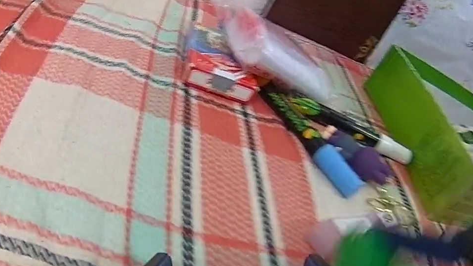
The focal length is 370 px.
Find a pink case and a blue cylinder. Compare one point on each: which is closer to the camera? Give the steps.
Pink case: at (337, 230), depth ≈ 21.6 cm
Blue cylinder: at (337, 173), depth ≈ 26.3 cm
Compare the depths: 21.6 < 26.3
Closer to the camera: pink case
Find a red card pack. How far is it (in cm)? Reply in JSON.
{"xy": [219, 75], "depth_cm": 27.3}
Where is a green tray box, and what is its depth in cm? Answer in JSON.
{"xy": [423, 119], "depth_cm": 32.9}
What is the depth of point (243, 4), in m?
0.46
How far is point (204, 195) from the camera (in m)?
0.21
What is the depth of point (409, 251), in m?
0.19
